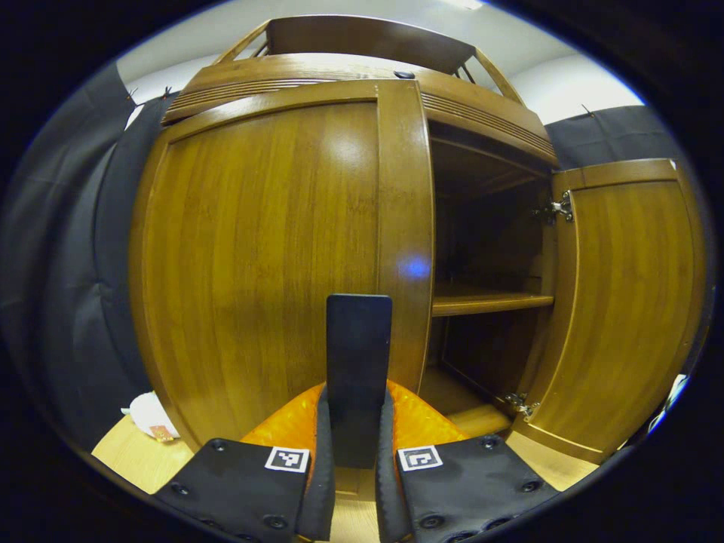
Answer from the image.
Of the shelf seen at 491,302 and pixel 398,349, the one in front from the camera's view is pixel 398,349.
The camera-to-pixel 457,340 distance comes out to 58 cm.
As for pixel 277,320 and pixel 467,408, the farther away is pixel 467,408.
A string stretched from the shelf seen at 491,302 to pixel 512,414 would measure 30 cm.
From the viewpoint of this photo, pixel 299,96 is 14 cm away.
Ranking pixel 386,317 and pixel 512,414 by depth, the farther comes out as pixel 512,414.
